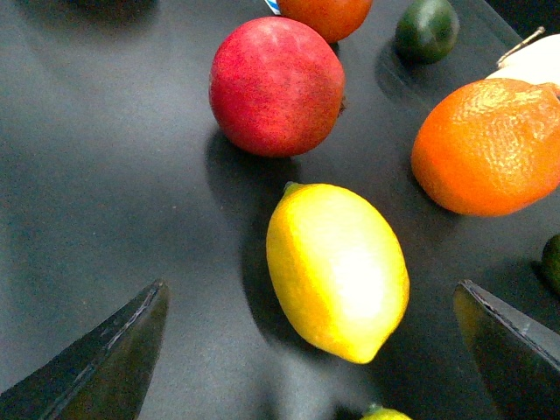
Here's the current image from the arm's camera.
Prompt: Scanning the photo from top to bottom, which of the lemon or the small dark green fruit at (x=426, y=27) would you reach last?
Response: the lemon

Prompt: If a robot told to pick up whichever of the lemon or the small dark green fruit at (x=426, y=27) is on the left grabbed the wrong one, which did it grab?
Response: the small dark green fruit

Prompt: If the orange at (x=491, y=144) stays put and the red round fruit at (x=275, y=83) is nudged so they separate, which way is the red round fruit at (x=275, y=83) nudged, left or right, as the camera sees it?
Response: left

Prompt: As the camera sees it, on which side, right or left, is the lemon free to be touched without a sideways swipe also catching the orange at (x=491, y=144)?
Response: left

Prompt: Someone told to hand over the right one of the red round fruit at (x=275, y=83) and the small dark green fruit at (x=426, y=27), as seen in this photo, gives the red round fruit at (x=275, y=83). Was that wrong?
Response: yes

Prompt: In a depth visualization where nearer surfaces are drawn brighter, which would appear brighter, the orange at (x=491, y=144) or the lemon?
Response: the lemon

